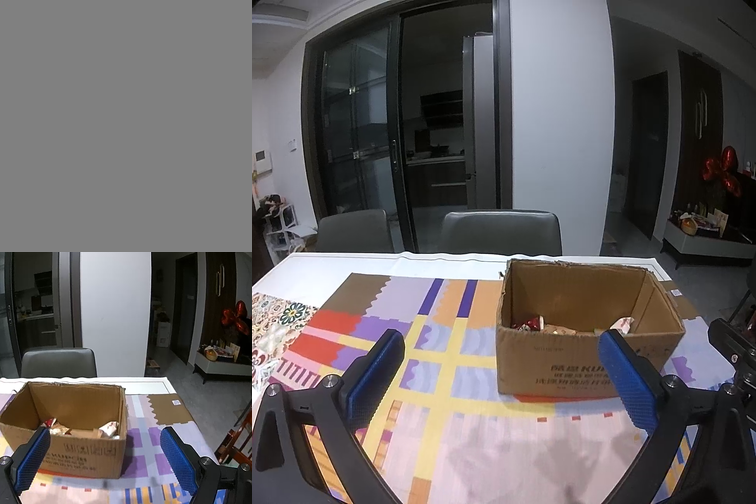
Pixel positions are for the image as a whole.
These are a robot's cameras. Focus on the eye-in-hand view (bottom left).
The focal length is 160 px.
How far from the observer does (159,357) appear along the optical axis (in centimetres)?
300.8

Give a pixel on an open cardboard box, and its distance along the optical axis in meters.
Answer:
(83,458), 0.234 meters

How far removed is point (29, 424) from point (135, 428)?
0.946 ft

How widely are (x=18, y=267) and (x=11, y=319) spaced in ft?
8.322

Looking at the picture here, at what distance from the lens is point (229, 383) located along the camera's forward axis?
2.282 m

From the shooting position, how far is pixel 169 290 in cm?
312.9

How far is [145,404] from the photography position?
1.758 ft

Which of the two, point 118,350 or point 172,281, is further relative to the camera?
point 172,281

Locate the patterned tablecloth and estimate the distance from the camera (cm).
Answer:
(143,453), 35.8 cm

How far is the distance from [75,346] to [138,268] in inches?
36.04

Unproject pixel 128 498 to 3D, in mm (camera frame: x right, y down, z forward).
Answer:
(13, 241, 251)

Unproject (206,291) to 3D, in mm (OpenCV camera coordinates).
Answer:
(1257, -1296, 1898)

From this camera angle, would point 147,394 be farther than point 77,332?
No

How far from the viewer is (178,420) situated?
1.537ft

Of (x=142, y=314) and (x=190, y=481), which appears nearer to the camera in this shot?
(x=190, y=481)

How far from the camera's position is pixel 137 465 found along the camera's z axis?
0.326 meters

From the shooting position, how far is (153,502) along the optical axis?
24.2 cm

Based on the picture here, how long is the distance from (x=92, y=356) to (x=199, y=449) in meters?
0.568

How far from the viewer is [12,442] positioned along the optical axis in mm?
221
